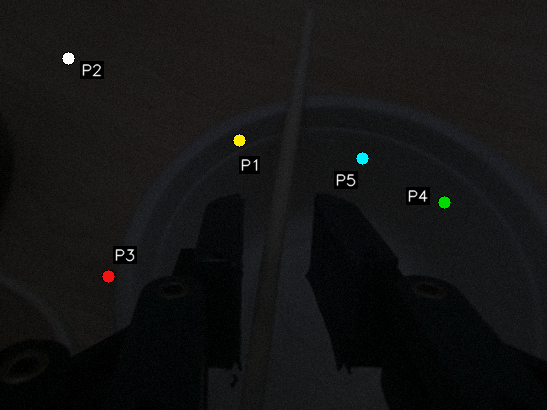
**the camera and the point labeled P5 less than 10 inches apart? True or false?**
true

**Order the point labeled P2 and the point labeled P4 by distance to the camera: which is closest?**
the point labeled P4

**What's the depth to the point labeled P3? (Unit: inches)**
6.6 inches

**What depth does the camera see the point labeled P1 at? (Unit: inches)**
5.8 inches

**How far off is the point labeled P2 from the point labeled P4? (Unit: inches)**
9.2 inches

